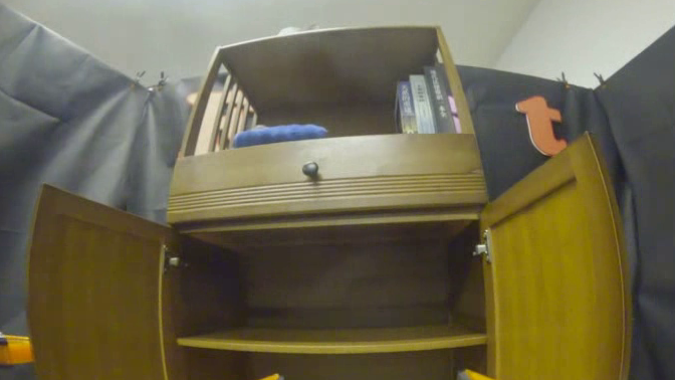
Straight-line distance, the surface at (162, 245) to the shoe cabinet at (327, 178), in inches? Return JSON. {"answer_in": 12}
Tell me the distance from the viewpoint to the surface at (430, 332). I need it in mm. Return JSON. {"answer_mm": 539}
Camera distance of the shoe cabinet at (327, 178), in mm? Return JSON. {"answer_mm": 518}
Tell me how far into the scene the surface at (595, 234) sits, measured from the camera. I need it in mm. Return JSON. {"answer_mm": 200}
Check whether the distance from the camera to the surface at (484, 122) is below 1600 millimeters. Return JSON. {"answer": true}
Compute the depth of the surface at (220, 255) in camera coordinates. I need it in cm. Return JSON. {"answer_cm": 71}
